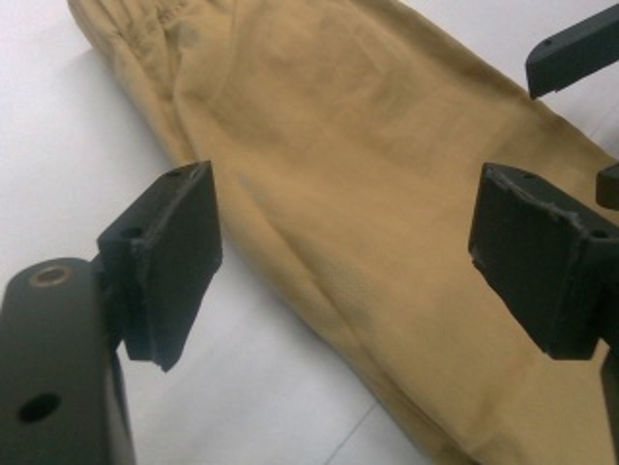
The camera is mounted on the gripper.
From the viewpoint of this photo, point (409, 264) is 6.5 inches away.
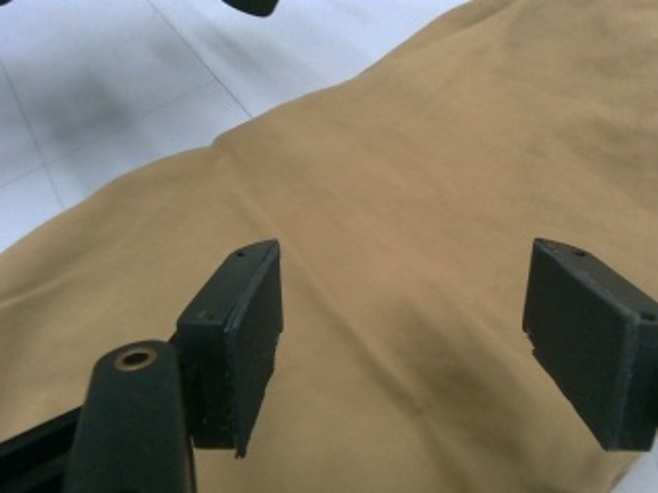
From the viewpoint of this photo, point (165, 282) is 6.6 inches away.
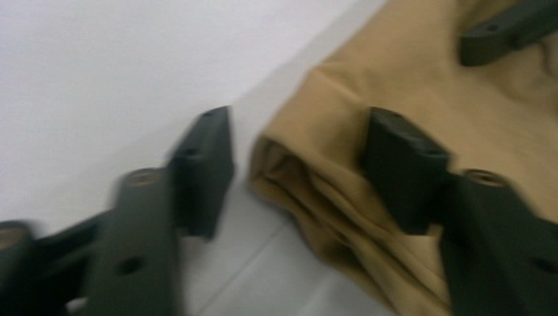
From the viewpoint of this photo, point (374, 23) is 4.8 inches away.
